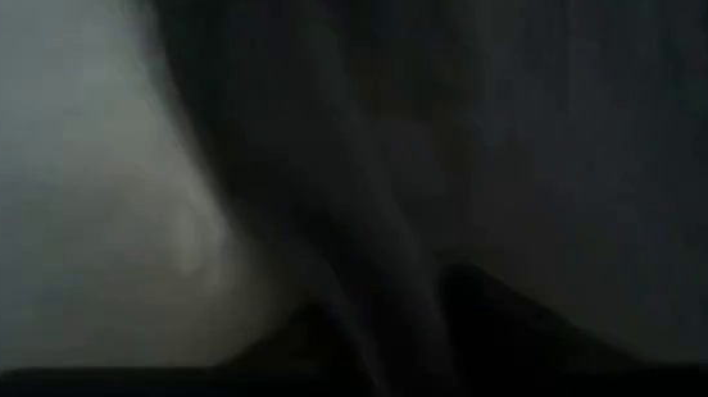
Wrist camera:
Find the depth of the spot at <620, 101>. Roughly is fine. 16 cm
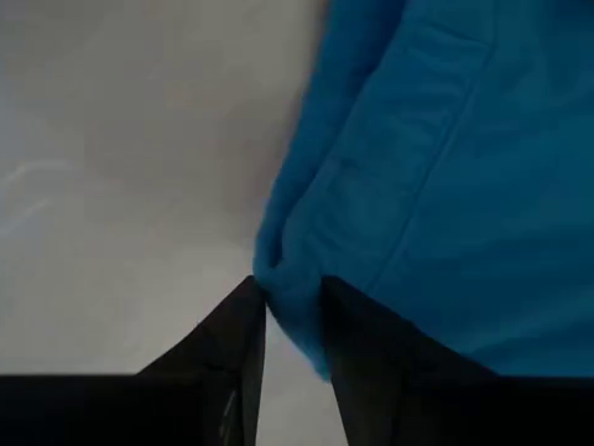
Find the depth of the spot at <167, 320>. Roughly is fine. 17 cm
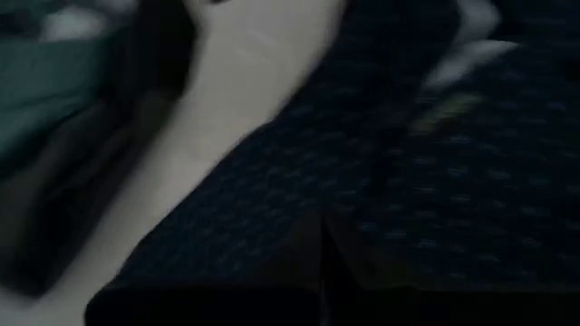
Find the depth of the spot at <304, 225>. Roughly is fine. 8 cm
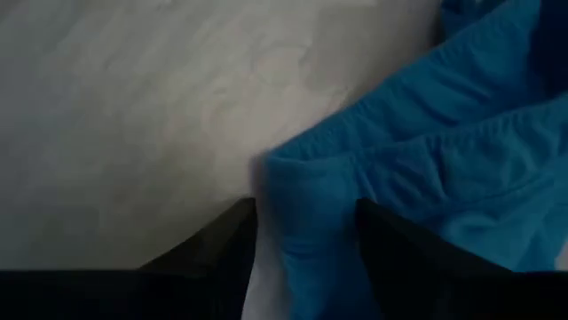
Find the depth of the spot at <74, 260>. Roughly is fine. 9 cm
